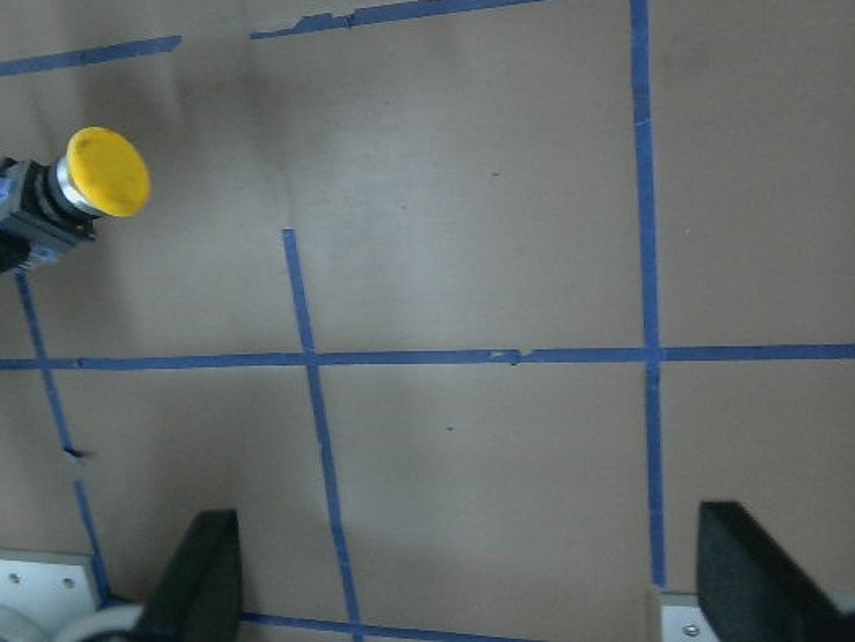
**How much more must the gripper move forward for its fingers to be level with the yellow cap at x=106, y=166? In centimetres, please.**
About 21cm along the axis.

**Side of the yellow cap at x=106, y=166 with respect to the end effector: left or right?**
From what I can see, left.

